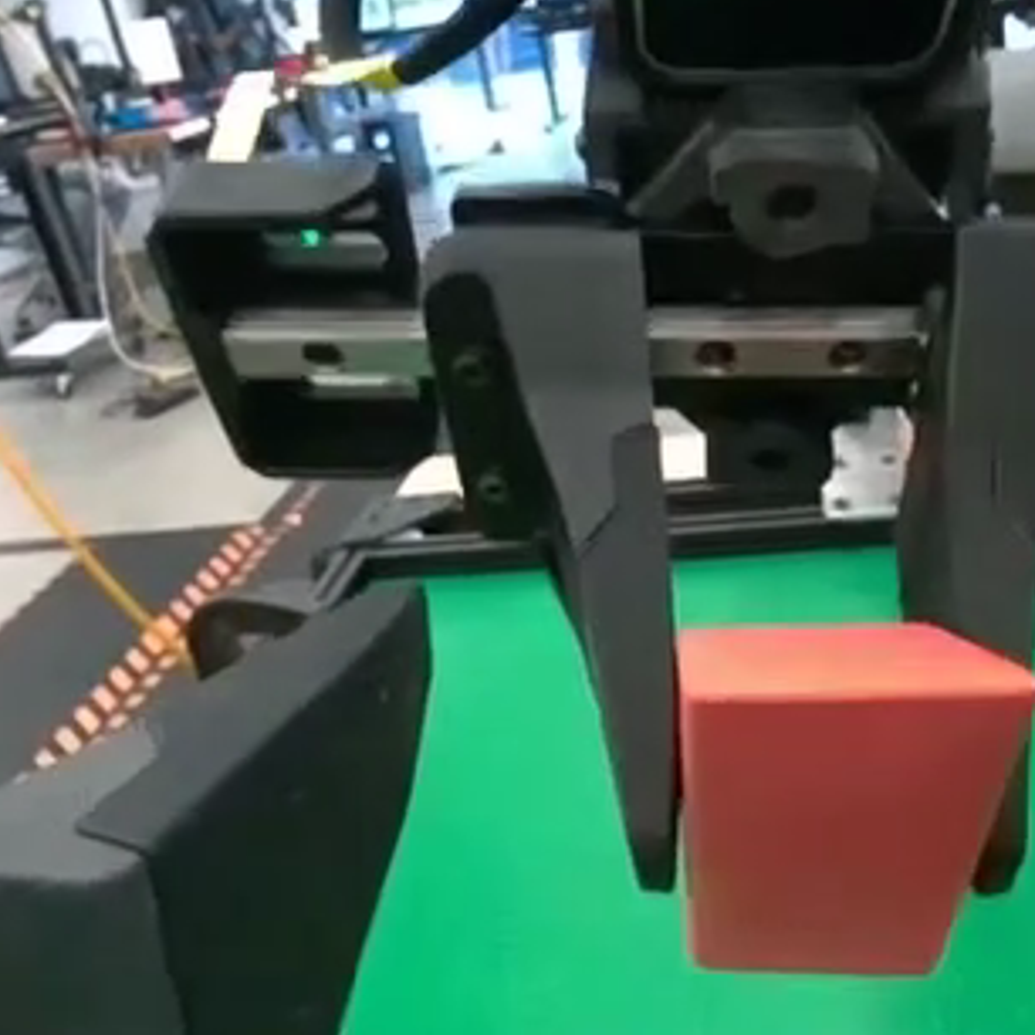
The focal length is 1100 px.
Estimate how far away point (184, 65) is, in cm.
493.3
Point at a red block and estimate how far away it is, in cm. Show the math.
Pixel: (857, 793)
Edge pixels: (684, 798), (1002, 798)
Apparent span = 1002 - 684 = 318 px
Physical span ≈ 3.0 cm
Distance from the camera = focal length × physical span / apparent span = 1100 × 3.0 / 318 = 10.4 cm
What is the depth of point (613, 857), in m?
0.44
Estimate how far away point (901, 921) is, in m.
0.12
